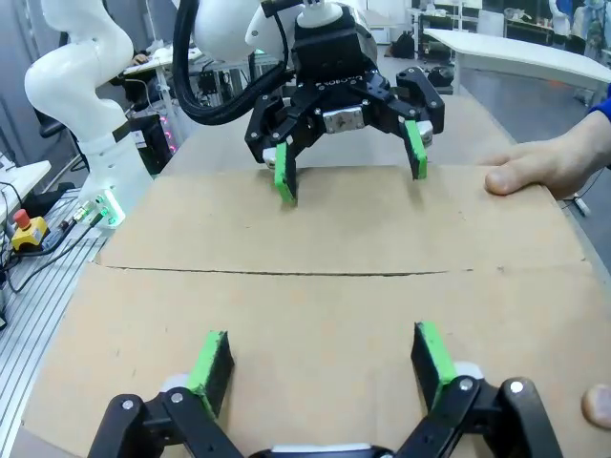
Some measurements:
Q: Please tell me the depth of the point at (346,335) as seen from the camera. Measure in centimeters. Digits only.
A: 15.2
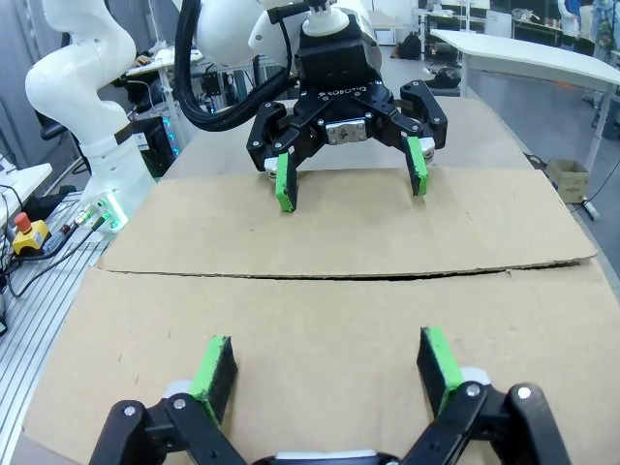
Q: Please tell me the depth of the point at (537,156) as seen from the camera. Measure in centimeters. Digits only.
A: 216.1
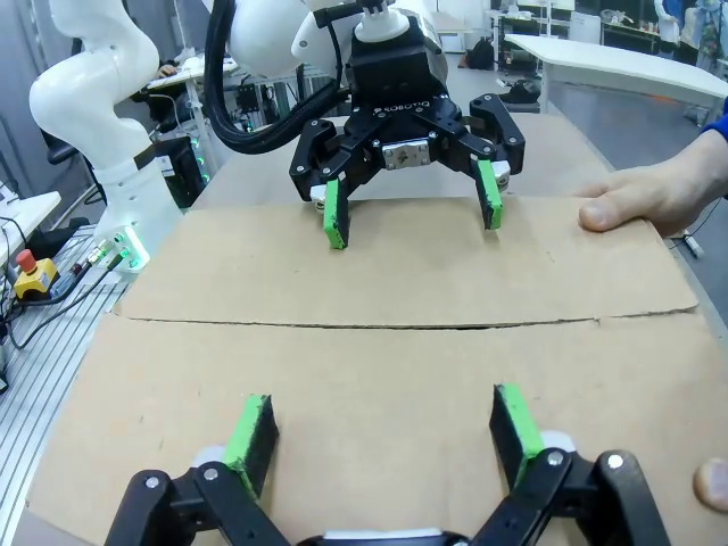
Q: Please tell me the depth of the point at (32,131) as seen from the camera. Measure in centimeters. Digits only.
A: 202.0
